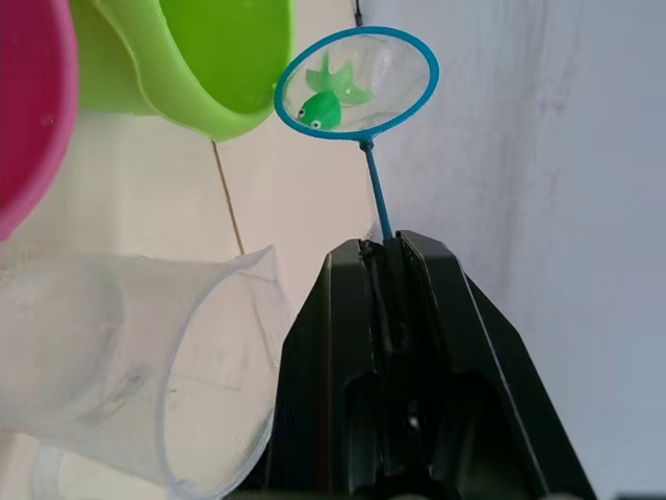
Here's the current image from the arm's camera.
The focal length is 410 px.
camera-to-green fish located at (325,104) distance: 20 centimeters.
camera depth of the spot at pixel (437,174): 67 centimeters.
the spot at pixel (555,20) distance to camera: 51 centimeters.
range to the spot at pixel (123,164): 21 centimeters.
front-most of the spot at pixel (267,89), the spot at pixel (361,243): The spot at pixel (361,243).
